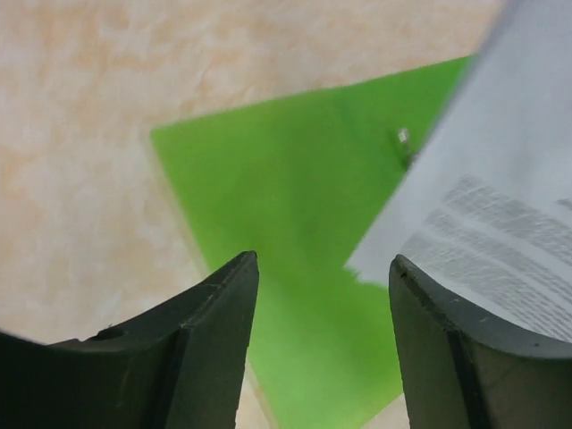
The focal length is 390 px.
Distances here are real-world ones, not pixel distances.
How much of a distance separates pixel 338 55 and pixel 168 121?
221 mm

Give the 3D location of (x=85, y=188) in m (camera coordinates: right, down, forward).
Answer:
(-0.163, -0.022, 0.329)

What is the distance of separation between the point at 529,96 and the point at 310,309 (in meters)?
0.266

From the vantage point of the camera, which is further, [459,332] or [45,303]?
[45,303]

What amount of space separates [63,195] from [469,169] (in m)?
0.300

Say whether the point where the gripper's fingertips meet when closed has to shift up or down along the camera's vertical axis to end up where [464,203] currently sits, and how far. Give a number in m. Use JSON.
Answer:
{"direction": "up", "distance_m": 0.026}

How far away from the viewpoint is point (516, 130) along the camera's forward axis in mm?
172

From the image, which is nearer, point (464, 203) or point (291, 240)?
point (464, 203)

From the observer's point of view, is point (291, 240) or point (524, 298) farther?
point (291, 240)

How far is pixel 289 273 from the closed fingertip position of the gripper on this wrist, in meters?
0.225

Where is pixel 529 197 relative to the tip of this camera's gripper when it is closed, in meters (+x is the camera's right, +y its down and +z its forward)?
(0.109, -0.028, 0.035)

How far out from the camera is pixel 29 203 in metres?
0.313

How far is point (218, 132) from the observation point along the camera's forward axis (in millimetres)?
380

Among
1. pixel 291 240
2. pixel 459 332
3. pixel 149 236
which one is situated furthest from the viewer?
pixel 291 240

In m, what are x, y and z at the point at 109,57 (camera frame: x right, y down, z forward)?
(-0.158, -0.142, 0.361)

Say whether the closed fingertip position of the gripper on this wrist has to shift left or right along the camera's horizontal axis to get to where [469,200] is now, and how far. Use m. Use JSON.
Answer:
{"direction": "right", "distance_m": 0.088}

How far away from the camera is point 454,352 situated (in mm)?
71

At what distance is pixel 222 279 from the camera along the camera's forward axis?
0.380 feet

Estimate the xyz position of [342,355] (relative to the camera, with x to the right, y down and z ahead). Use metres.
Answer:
(0.055, 0.136, 0.369)

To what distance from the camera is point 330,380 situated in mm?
359

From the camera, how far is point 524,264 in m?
0.202

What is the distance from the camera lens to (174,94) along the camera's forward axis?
0.374 m

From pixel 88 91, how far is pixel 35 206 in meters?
0.109

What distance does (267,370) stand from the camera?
34.2 cm

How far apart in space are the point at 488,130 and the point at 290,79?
0.284 meters

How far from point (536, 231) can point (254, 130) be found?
27.8 cm

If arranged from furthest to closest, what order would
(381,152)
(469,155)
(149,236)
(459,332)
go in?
(381,152) → (149,236) → (469,155) → (459,332)
